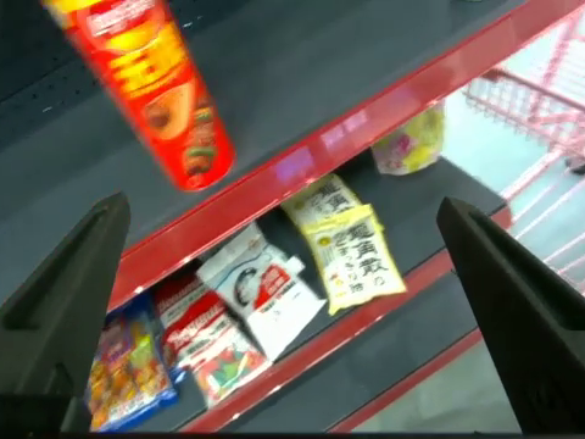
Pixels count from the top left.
Operator: what is distance of the spot at (59, 337) to the camera
Robot: 7.6 centimetres
Operator: If I drew a straight line from the spot at (59, 337) to the spot at (14, 237), how long would it be?
Robot: 39.9 centimetres
Operator: How far is the spot at (477, 45) from where the picture was taken?
Robot: 40.4 centimetres
Operator: How far does the spot at (7, 276) lie from the point of view of this shot?
Robot: 36.0 centimetres
Operator: Tell me the distance between the camera and the spot at (106, 379).
Robot: 68.5 centimetres
